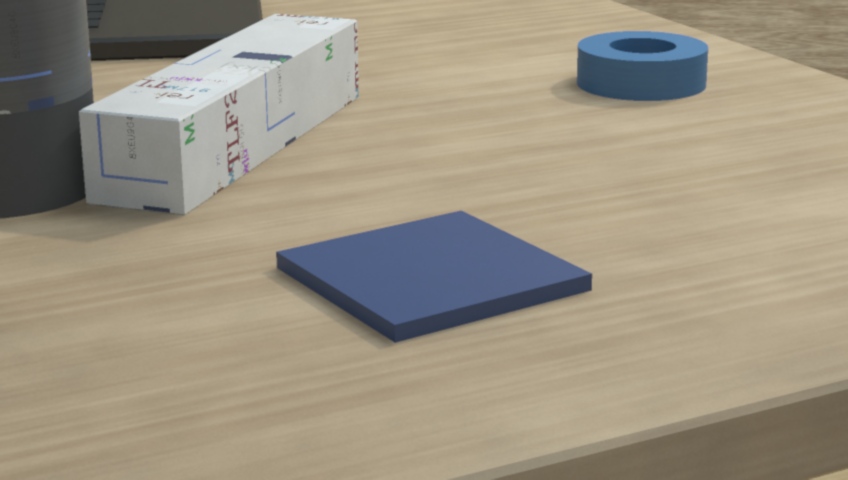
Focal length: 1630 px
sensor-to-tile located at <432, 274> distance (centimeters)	54
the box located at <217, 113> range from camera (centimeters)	63
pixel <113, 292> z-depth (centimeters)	54
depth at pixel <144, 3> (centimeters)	91
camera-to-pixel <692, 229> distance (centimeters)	59
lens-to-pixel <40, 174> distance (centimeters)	61
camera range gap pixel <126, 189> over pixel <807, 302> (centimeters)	9
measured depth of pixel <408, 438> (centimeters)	44
